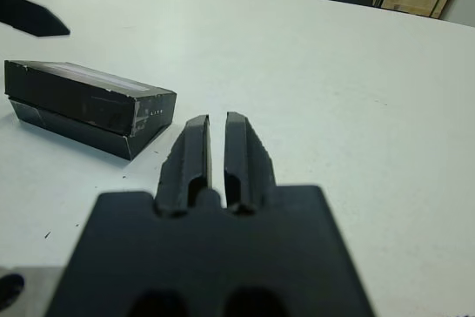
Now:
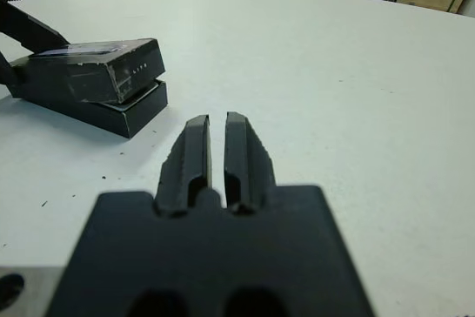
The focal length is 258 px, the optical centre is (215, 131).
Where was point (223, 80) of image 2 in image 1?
[220, 95]
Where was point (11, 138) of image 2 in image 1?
[11, 163]
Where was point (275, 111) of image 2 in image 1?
[273, 127]
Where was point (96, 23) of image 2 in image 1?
[89, 35]
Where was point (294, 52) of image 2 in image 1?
[288, 64]
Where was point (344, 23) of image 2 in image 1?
[335, 32]
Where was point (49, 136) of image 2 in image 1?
[49, 159]
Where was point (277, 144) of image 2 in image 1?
[277, 161]
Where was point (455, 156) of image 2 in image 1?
[446, 169]
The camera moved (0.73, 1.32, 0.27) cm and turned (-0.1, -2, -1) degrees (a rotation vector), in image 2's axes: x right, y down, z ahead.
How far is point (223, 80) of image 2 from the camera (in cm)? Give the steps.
Same point in image 1: (220, 95)
Lens distortion: small
Without the rotation = (220, 95) rotated by (0.1, 2, 1) degrees = (230, 95)
Shift in y = 95 - 80 = 15 px
Pixels from centre = 95 - 131 = -36 px
Depth = (focal length × move down - pixels from centre × move ahead) / shift = (258 × 1.32 - (-36) × 0.27) / 15 = (340.56 - (-9.72)) / 15 = 350.28 / 15 = 23.4 cm
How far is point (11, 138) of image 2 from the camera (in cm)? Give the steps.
Same point in image 1: (11, 163)
Lens distortion: small
Without the rotation = (11, 163) rotated by (0.1, 2, 1) degrees = (25, 158)
Shift in y = 158 - 138 = 20 px
Pixels from centre = 158 - 131 = 27 px
Depth = (focal length × move down - pixels from centre × move ahead) / shift = (258 × 1.32 - 27 × 0.27) / 20 = (340.56 - 7.29) / 20 = 333.27 / 20 = 16.7 cm
